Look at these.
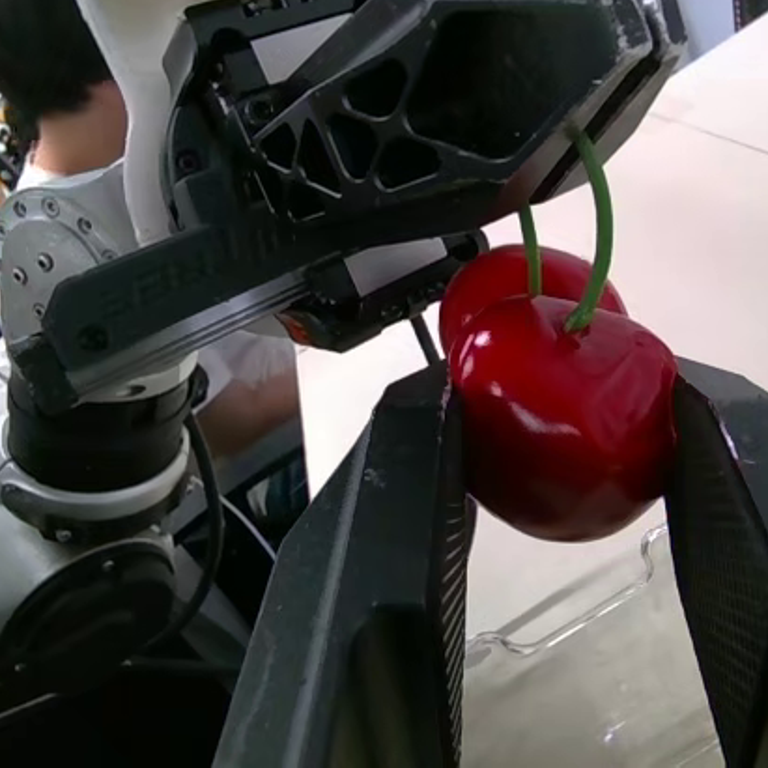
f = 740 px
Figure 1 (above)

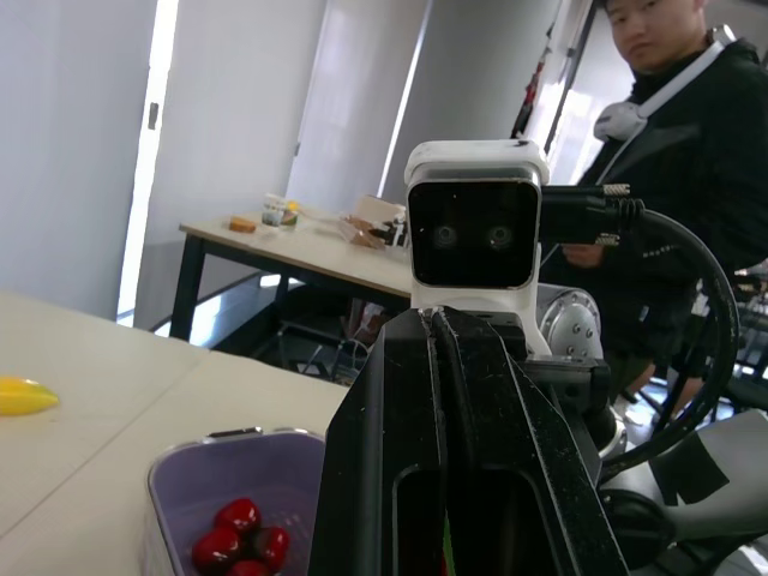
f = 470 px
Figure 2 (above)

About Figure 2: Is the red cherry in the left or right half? left
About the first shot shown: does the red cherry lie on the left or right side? right
